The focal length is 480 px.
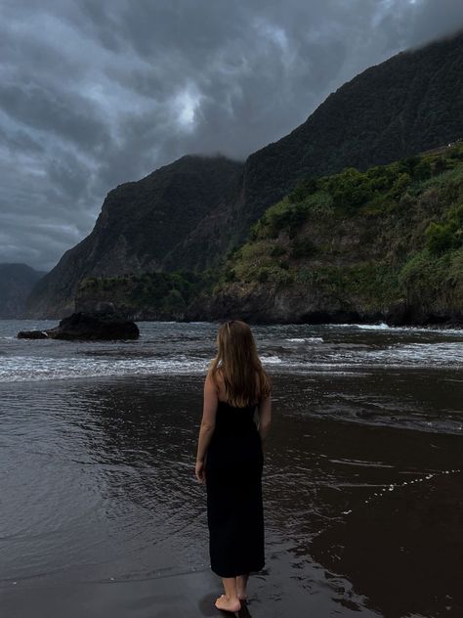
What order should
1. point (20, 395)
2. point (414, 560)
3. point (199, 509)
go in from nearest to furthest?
point (414, 560) → point (199, 509) → point (20, 395)

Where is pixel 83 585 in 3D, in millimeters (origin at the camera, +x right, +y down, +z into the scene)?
(-1076, 2006, 3518)

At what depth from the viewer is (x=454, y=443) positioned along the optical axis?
24.2ft

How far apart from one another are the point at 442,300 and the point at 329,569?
5817cm

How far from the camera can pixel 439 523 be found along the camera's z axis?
4.49 m

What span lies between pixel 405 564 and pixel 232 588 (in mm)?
1397

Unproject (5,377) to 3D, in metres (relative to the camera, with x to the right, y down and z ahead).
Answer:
(-7.15, 2.18, 15.30)

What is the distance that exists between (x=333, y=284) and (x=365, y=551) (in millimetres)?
77718

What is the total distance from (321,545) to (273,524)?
610 mm

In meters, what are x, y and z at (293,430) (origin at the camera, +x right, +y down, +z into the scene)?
(1.07, 2.11, 8.38)

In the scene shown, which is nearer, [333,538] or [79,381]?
[333,538]

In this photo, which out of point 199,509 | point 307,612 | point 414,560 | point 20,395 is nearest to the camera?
point 307,612

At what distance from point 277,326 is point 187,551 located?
7430cm

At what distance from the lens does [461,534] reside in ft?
13.9

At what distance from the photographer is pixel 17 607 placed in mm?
3223

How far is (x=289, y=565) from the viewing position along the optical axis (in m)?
3.85

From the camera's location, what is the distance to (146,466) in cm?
646

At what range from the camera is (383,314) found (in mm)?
68312

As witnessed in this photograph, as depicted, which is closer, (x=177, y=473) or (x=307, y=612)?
(x=307, y=612)

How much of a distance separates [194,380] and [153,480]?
28.9ft

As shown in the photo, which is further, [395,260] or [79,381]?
[395,260]

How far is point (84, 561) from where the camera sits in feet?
12.7

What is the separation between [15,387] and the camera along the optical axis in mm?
13188
